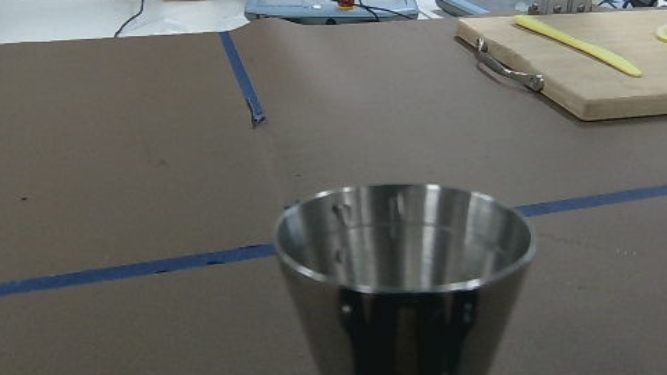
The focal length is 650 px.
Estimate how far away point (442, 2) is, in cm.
118.4
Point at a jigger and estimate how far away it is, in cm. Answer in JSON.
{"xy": [428, 300], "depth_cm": 16.6}
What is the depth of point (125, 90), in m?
0.52
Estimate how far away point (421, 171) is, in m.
0.40
